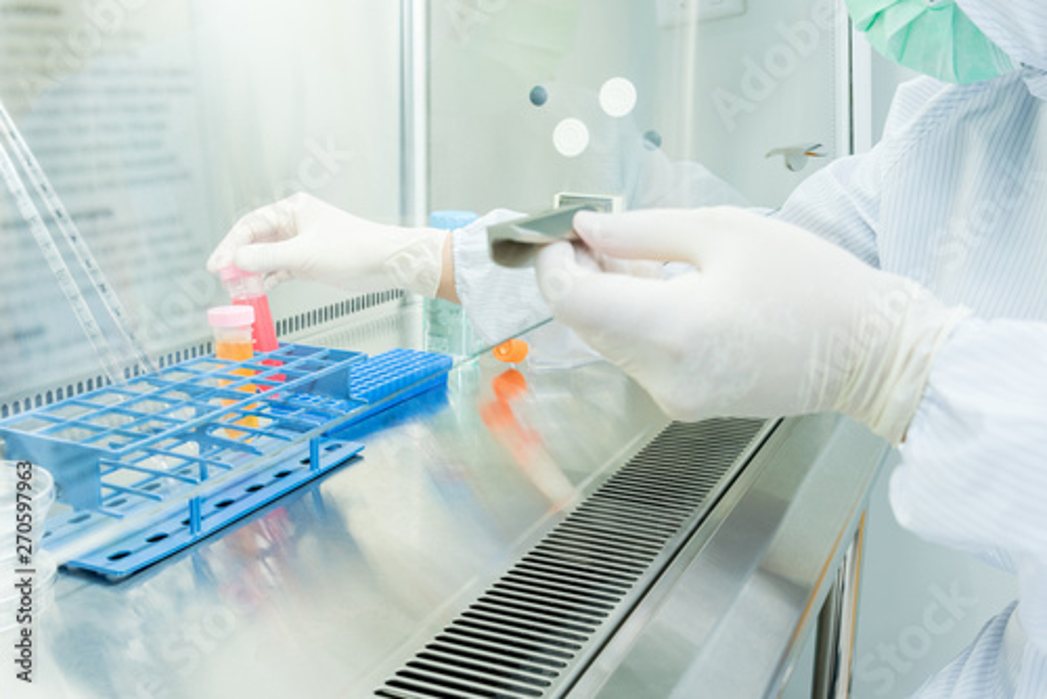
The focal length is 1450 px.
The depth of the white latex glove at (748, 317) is 25.9in.
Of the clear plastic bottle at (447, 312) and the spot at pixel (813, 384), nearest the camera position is the spot at pixel (813, 384).
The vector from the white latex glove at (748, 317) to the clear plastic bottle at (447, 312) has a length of 20.6in.
